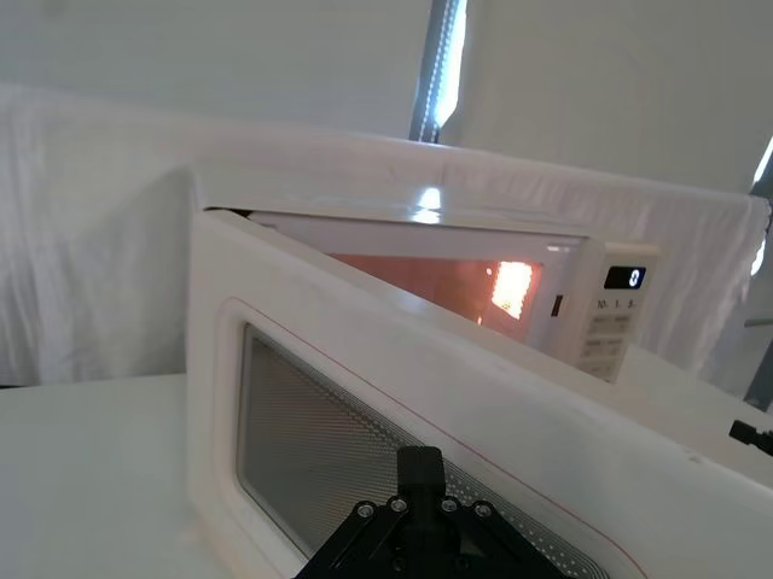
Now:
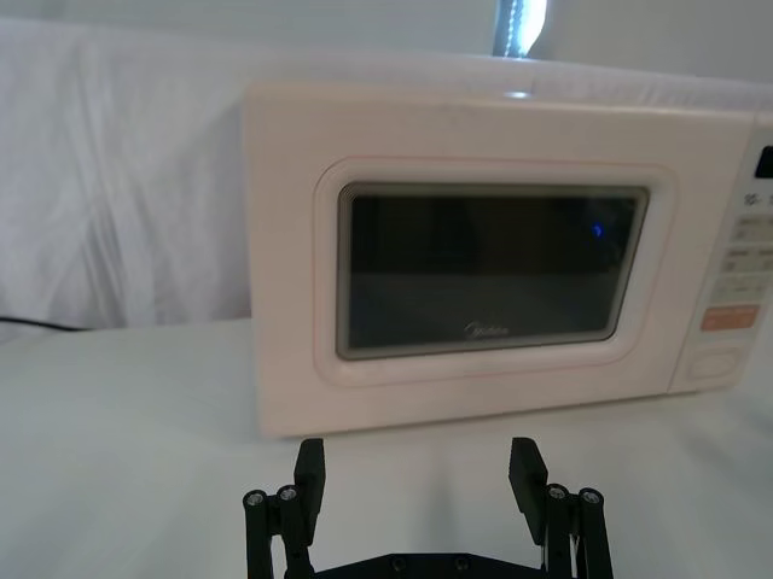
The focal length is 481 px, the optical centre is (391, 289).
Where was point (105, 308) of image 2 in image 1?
[17, 360]
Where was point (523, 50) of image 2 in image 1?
[438, 125]
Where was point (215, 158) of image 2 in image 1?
[147, 220]
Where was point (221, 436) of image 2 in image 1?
[152, 503]
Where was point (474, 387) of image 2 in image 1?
hidden
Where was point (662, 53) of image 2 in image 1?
[553, 137]
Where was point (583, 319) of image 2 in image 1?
hidden
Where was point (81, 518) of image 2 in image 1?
out of view
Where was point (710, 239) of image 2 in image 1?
[573, 333]
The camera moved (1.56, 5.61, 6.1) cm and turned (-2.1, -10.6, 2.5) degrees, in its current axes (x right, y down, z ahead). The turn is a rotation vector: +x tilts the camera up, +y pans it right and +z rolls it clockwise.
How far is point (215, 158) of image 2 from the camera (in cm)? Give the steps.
Match in image 1: (147, 220)
Lens distortion: small
Corrected for the turn = (147, 220) rotated by (2.1, 10.6, -2.5) degrees = (247, 216)
Shift in y = 216 - 158 = 58 px
Pixels from centre = 216 - 289 = -73 px
Depth = (focal length × move down - pixels from centre × move ahead) / shift = (481 × 5.61 - (-73) × 6.1) / 58 = (2698.41 - (-445.3)) / 58 = 3143.71 / 58 = 54.2 cm
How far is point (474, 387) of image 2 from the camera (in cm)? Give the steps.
Match in image 1: hidden, so can't triangulate
Estimated depth ≈ 36.9 cm
